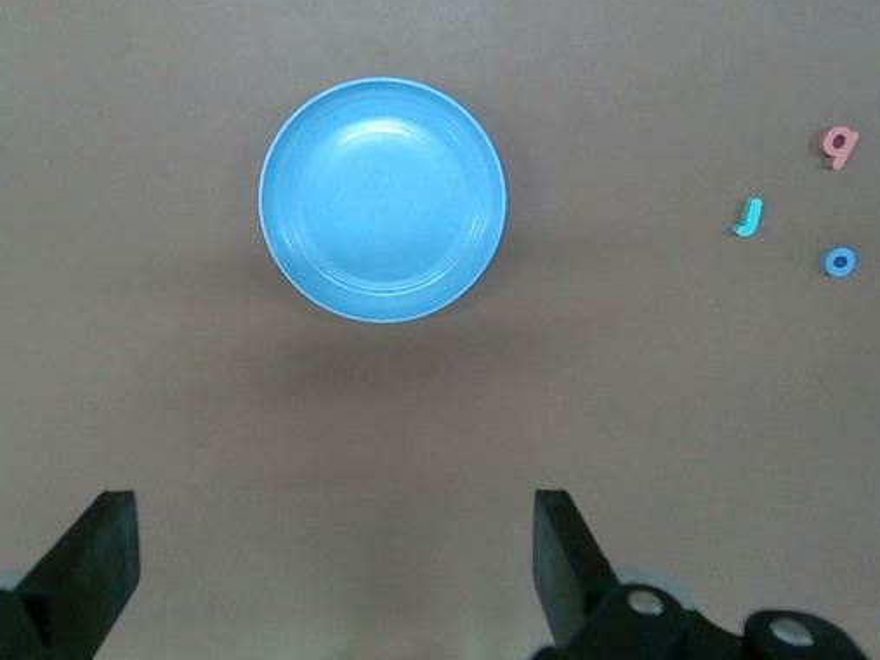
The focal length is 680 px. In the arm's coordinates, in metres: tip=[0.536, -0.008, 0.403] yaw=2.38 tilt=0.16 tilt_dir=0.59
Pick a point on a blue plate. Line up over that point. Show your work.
Blue plate: pixel (380, 183)
Where the gripper would land: (383, 209)
Error right in the picture ≈ -0.002 m
Error up in the picture ≈ 0.022 m
Picture right, in the arm's axes = (cos(yaw), sin(yaw)) = (cos(2.38), sin(2.38)) = (-0.724, 0.690)
Picture up, in the arm's axes = (-sin(yaw), cos(yaw)) = (-0.690, -0.724)
Move = error right × picture right + error up × picture up = -0.002 × (-0.724, 0.690) + 0.022 × (-0.690, -0.724) = (-0.014, -0.017) m
Target = tip + move = (0.536, -0.008) + (-0.014, -0.017) = (0.522, -0.025) m
Length of the move = √((-0.014)² + (-0.017)²) = 0.022 m
Already lined up (within 0.02 m)? 0.022 ≥ 0.02, so no
